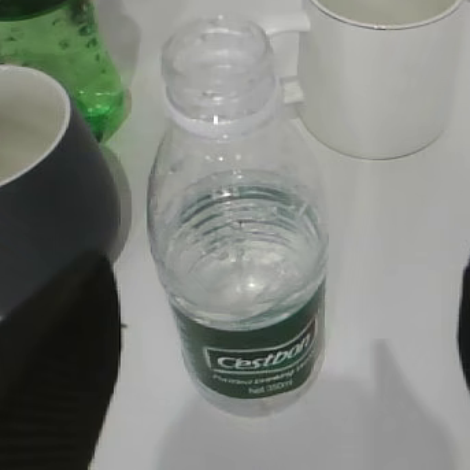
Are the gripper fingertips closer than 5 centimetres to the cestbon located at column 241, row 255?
No
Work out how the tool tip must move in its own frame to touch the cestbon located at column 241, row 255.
Left 1.3 centimetres, then down 2.9 centimetres, then forward 6.1 centimetres
